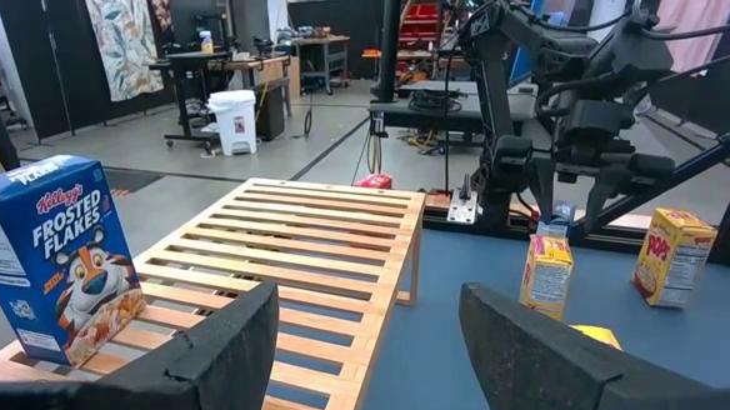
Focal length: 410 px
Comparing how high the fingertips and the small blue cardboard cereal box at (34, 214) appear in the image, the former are lower.
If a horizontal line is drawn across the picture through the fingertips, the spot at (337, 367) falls below it.
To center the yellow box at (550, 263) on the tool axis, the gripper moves 23.4 cm to the right and 13.6 cm down.
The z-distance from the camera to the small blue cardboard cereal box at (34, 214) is 23.0 cm.
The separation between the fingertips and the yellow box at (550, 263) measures 41.8 cm.
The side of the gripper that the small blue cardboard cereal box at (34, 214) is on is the left.
